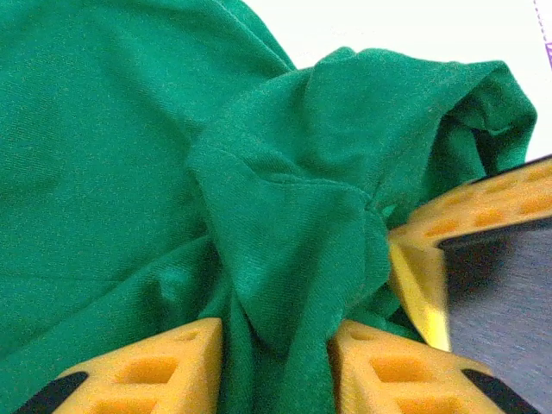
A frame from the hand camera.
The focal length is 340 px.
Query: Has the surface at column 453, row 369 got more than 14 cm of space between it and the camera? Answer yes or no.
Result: no
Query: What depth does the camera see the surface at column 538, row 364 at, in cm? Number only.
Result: 7.6
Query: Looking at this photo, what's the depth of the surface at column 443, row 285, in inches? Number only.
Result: 3.3
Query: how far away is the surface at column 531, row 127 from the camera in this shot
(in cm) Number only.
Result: 12.9
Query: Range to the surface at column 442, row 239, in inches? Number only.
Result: 3.4
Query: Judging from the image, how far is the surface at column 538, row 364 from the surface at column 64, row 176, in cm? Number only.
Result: 14.4
